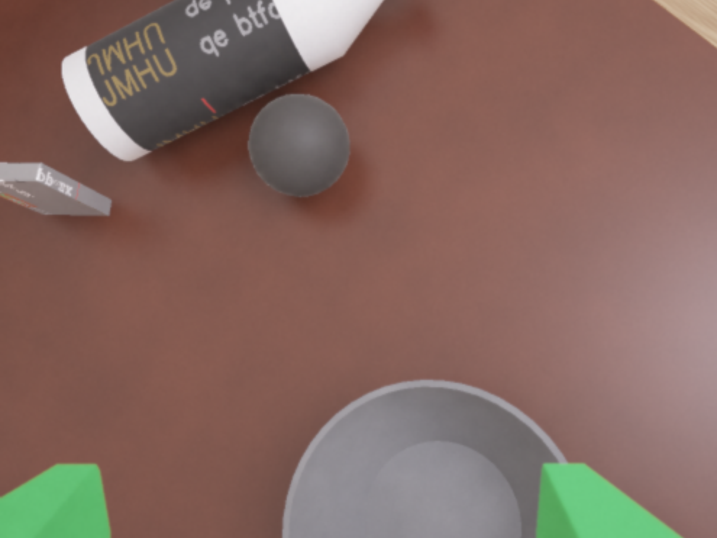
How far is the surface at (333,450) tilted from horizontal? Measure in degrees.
62
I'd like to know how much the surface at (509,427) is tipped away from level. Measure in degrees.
62
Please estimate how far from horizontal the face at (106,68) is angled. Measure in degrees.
8
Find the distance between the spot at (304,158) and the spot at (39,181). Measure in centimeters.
15
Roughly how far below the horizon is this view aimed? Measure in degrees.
71
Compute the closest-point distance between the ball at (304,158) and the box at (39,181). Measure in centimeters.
11
